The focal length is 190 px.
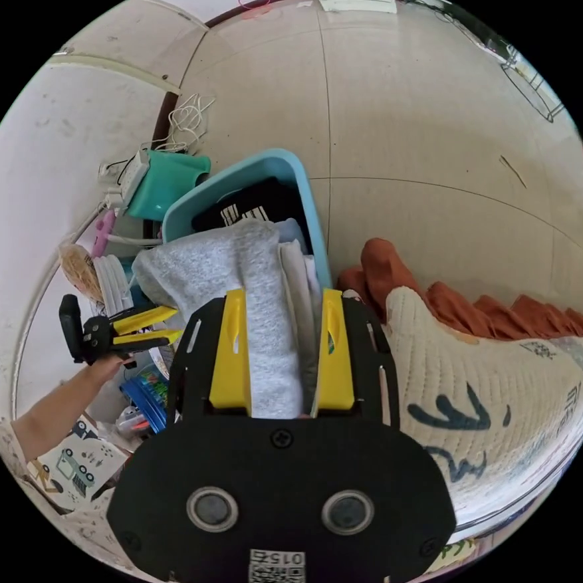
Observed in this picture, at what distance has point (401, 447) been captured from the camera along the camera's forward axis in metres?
0.04

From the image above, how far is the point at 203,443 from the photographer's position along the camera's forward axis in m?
0.04

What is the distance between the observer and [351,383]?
65mm

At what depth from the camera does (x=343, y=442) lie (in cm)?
4.2

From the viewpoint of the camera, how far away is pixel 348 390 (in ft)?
0.21

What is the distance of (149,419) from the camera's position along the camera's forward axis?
79.4cm

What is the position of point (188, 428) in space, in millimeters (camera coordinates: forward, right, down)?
(43, -32, 42)

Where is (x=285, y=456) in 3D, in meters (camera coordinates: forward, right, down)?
(0.039, -0.001, 0.045)

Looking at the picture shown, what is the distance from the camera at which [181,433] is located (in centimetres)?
4.2

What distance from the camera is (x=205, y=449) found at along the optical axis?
1.53 inches

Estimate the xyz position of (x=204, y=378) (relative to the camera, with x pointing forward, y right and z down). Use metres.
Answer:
(0.065, -0.035, 0.035)

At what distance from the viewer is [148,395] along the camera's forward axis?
894 mm
